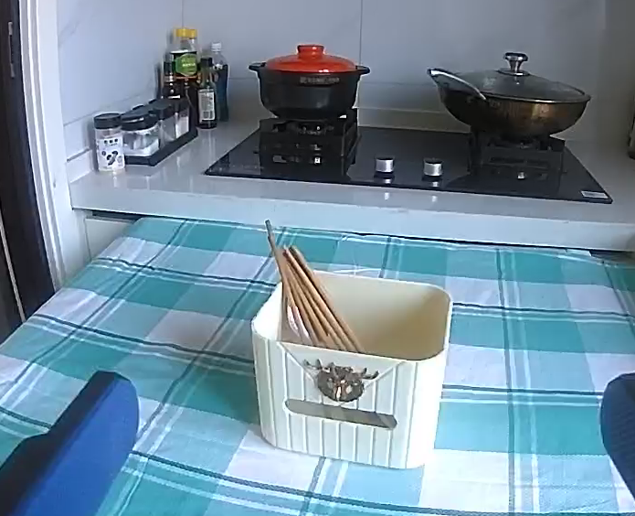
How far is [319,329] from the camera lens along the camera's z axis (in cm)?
53.2

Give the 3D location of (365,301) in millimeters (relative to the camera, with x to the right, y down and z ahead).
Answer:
(48, 43, 556)

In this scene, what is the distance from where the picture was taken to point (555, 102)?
3.149 feet

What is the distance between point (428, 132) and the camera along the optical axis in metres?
1.34

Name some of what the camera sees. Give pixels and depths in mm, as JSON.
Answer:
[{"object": "cream utensil holder", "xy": [352, 381], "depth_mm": 448}]

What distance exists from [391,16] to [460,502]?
1.19 m

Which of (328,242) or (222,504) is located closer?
(222,504)

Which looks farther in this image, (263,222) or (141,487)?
(263,222)

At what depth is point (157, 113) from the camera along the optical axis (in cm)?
112.9

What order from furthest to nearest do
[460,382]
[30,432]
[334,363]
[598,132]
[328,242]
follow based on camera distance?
1. [598,132]
2. [328,242]
3. [460,382]
4. [30,432]
5. [334,363]

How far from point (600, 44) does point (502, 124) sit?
1.677 feet

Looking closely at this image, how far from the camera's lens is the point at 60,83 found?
3.030ft

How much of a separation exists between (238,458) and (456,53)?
3.786ft

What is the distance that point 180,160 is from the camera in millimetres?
1138

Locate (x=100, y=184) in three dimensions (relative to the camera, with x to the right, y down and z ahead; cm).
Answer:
(-41.9, -13.3, 101.6)

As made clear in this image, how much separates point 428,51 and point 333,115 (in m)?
0.38

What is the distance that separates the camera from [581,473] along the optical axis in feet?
1.50

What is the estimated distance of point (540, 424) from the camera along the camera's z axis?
1.719ft
